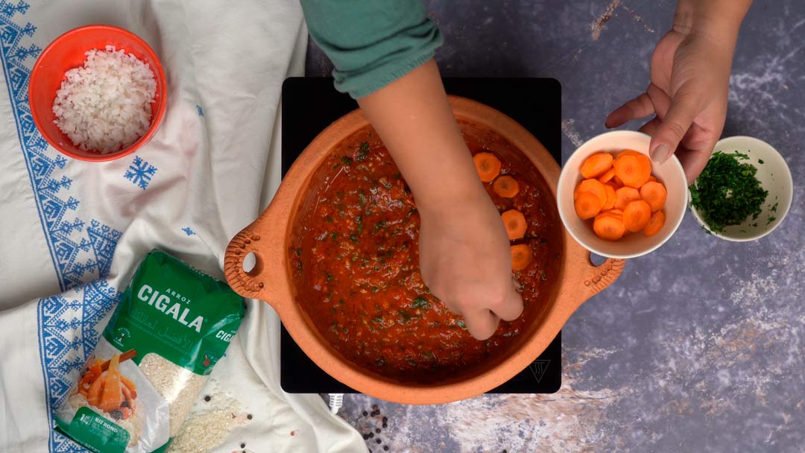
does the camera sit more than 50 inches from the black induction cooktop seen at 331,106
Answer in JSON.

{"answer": false}

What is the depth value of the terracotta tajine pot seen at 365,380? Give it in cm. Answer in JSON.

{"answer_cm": 85.1}

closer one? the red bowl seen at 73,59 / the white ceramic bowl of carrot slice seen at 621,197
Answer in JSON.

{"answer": "white ceramic bowl of carrot slice"}

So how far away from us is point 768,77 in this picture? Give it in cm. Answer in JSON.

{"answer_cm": 99.5}

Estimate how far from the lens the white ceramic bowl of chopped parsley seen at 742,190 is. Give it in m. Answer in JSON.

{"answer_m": 0.970}

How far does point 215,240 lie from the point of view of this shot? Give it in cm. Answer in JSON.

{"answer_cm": 99.3}

